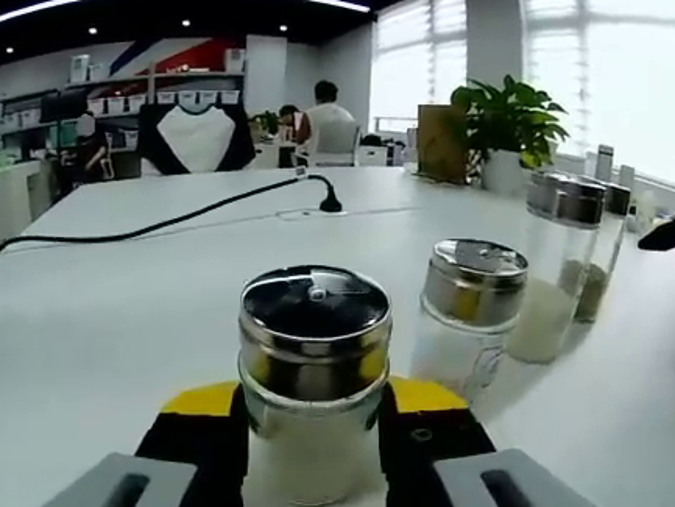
- Where in the image do you see a potted plant, and how far from the camera (in centimetres)?
= (507, 117), 80 centimeters
- What distance separates the spot at (537, 362) from the spot at (217, 113)? In centimetres, please. No need to be exact. Leave out the unit.
= 128
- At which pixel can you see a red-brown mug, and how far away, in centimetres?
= not in this picture
